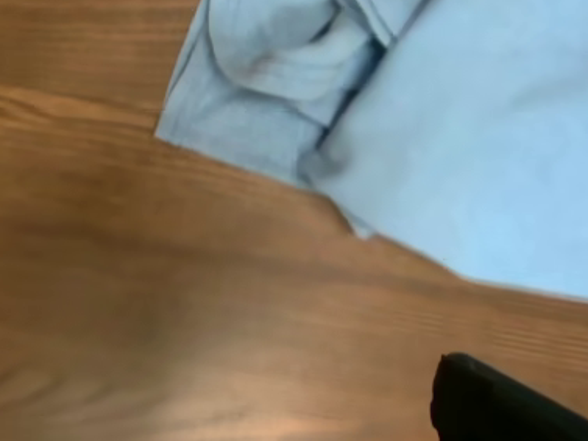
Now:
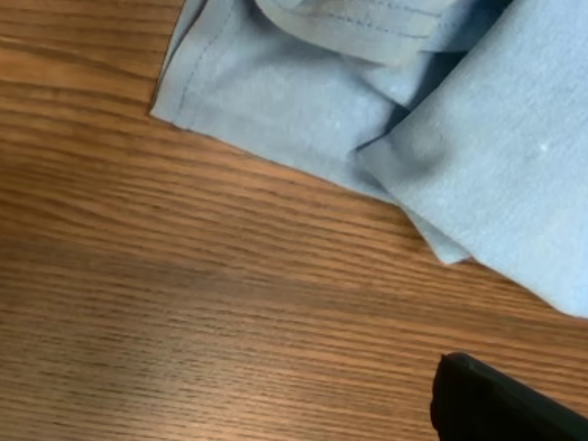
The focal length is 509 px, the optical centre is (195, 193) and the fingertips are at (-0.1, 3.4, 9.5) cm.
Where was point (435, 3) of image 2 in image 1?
[330, 61]
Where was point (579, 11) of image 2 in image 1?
[432, 61]
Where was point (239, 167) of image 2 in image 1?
[217, 172]
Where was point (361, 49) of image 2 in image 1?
[282, 91]
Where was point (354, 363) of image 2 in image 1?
[308, 316]
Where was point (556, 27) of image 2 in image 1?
[417, 72]
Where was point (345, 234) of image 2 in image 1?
[295, 219]
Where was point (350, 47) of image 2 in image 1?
[275, 91]
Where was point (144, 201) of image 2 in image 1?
[152, 197]
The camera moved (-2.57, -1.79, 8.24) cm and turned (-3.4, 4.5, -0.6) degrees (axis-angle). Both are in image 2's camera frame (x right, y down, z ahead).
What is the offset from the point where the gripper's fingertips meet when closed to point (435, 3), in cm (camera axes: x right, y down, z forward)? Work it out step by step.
In image 1: (330, 61)
Lens distortion: small
With the camera's turn undone = (330, 61) rotated by (3.4, -4.5, 0.6) degrees = (291, 32)
Shift in x = 291 - 435 = -144 px
Pixels from centre = 291 - 195 = 96 px
Depth = (focal length · move right - pixels from centre · move ahead) / shift = (509 · (-2.57) - 96 · 8.24) / (-144) = (-1308.13 - 791.04) / (-144) = -2099.17 / (-144) = 14.6 cm
Right of the camera = (x - centre x) · depth / focal length = (435 - 195) · 14.6 / 509 = 6.9 cm
Down from the camera = (y - centre y) · depth / focal length = (3 - 193) · 14.6 / 509 = -5.4 cm
From the fingertips = (right, down, depth) - fingertips = (6.9, -5.4, 14.6) - (-0.1, 3.4, 9.5) = (7.0, -8.8, 5.1) cm
If I closed now, would that point be between the fingertips? no
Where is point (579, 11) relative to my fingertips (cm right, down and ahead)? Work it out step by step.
In image 1: (432, 61)
Lens distortion: small
With the camera's turn undone = (432, 61) rotated by (3.4, -4.5, 0.6) degrees = (390, 35)
Shift in x = 390 - 579 = -189 px
Pixels from centre = 390 - 195 = 195 px
Depth = (focal length · move right - pixels from centre · move ahead) / shift = (509 · (-2.57) - 195 · 8.24) / (-189) = (-1308.13 - 1606.8) / (-189) = -2914.93 / (-189) = 15.4 cm
Right of the camera ≈ 11.8 cm
Down from the camera ≈ -5.6 cm
From the fingertips = (right, down, depth) - fingertips = (11.8, -5.6, 15.4) - (-0.1, 3.4, 9.5) = (11.9, -9.0, 5.9) cm
If I closed now, would that point be between the fingertips? no
